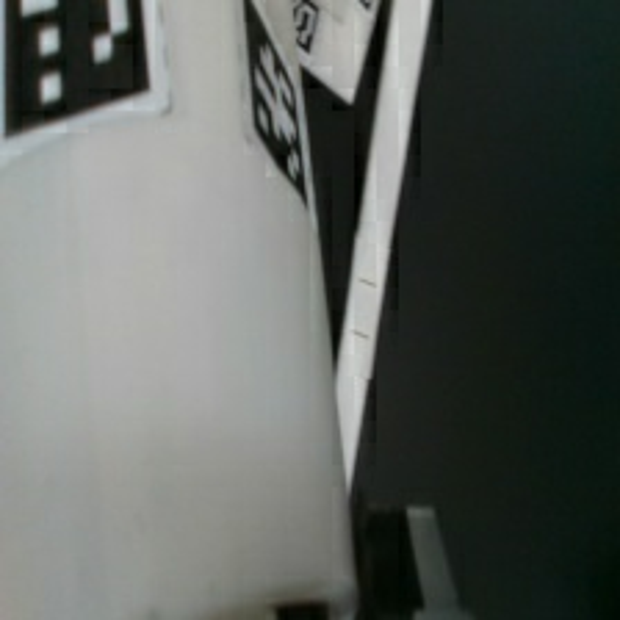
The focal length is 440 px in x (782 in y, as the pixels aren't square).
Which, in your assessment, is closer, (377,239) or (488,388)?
(377,239)

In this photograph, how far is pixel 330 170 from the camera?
0.31 metres

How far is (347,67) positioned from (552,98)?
0.14m

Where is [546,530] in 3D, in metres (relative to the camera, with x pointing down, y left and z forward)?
(0.093, -0.171, 0.324)

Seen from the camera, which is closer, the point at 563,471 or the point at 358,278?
the point at 358,278

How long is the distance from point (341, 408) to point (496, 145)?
0.15 meters

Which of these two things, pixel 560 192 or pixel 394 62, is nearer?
pixel 394 62

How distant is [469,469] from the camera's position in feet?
1.06

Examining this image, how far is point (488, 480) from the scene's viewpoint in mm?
323

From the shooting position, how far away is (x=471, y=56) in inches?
11.61

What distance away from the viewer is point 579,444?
1.038 ft

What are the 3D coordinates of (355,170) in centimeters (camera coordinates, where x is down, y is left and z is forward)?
(-5.3, -2.9, 30.6)

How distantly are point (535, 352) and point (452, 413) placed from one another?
62 millimetres

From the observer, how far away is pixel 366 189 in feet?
0.92

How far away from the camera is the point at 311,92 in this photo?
0.989 ft

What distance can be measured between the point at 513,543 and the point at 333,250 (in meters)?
0.18

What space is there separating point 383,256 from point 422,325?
2.05 inches

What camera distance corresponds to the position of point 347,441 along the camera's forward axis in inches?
11.67

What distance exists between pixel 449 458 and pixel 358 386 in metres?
0.08

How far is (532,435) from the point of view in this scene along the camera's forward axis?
318 millimetres

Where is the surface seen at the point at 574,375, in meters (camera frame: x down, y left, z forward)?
(0.028, -0.185, 0.312)
